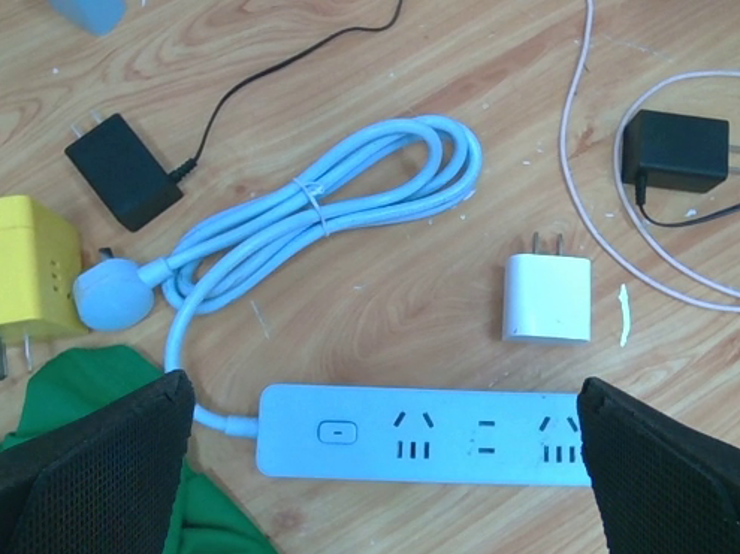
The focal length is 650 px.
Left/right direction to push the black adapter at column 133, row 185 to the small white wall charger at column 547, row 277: right.
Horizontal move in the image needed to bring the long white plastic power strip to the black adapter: left.
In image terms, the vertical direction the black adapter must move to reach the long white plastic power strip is down.
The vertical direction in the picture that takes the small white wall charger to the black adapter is up.
